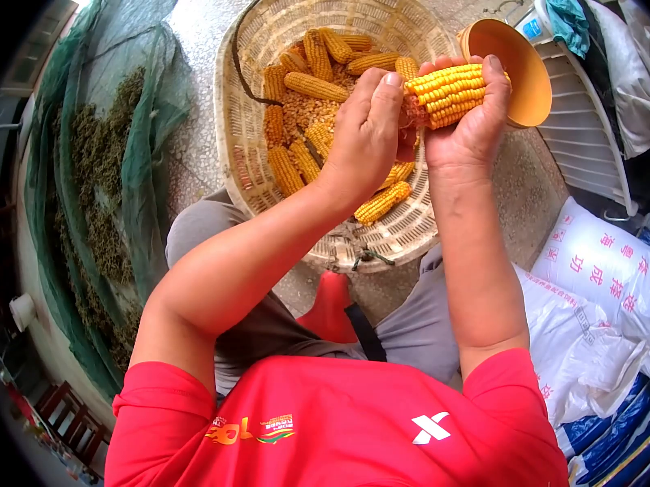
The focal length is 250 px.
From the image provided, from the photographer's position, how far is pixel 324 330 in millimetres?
534

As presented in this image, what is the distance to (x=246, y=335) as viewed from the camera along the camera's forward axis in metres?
0.314

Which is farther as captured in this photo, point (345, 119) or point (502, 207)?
point (502, 207)

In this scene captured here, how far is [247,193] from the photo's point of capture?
1.394 ft

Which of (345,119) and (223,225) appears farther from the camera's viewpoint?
(223,225)

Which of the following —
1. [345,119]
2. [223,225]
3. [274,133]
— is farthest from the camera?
[274,133]

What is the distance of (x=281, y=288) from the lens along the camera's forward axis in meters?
0.781

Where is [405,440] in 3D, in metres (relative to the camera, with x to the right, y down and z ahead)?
(0.067, 0.173, 0.159)

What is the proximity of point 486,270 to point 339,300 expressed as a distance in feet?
1.530

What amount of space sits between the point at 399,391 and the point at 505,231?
80.9 cm

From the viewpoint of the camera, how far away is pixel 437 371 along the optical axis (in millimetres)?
312

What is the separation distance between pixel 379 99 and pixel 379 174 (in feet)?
0.205

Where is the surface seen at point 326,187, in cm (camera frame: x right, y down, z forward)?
(0.1, -4.6, 20.1)

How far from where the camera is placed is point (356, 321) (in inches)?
18.17

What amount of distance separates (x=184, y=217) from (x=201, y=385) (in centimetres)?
18.8

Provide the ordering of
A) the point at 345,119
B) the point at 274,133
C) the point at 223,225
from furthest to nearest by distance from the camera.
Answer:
the point at 274,133 → the point at 223,225 → the point at 345,119

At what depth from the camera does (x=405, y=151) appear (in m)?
0.219

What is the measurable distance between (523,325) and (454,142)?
22.4 cm

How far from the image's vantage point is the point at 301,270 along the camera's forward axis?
0.764 meters

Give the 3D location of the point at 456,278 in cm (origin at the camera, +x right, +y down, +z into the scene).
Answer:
(13.6, 3.6, 23.2)

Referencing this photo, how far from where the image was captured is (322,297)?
64.8 centimetres

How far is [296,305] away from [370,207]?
1.340 ft
